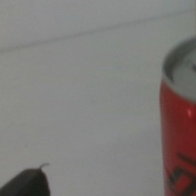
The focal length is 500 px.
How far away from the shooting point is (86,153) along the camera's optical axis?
397 mm

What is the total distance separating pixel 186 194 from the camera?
0.595ft

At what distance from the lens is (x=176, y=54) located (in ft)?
0.62

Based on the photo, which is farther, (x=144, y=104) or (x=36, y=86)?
(x=36, y=86)

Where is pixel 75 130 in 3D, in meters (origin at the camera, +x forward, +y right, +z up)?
(0.425, -0.018, -0.026)

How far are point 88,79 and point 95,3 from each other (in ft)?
0.41

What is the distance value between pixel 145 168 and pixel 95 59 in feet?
0.60

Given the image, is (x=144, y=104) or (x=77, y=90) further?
(x=77, y=90)

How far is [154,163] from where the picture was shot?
1.231 ft

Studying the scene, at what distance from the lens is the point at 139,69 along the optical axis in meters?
0.50

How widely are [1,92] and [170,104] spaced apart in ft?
1.10

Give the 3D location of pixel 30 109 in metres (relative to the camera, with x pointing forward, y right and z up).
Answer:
(0.461, -0.058, -0.009)

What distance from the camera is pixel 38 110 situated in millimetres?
459

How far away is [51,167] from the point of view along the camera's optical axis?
389 millimetres

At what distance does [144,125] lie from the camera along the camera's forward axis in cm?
41.7

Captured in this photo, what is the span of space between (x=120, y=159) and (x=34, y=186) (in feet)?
0.91

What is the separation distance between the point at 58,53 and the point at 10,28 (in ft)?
0.20

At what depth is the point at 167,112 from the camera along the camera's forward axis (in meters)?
0.18

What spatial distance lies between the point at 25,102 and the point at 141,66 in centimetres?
11.5

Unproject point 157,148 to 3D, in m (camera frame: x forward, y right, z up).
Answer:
(0.389, 0.046, -0.040)
